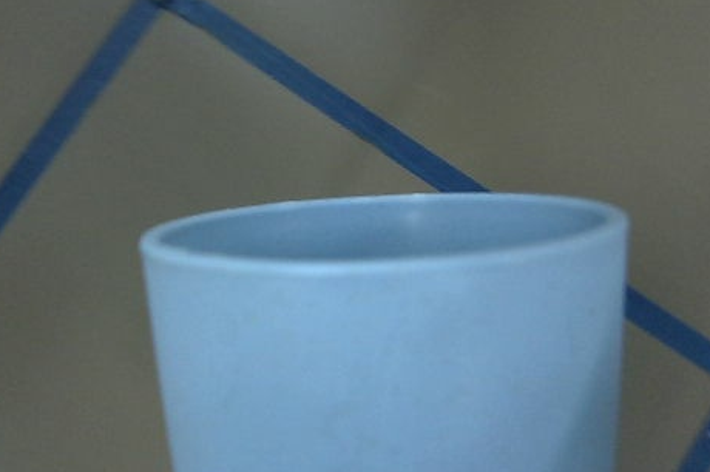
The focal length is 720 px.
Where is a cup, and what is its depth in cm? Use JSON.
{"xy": [389, 366], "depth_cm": 10.6}
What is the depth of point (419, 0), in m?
0.255
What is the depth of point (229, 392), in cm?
11.3
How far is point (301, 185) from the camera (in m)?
0.247
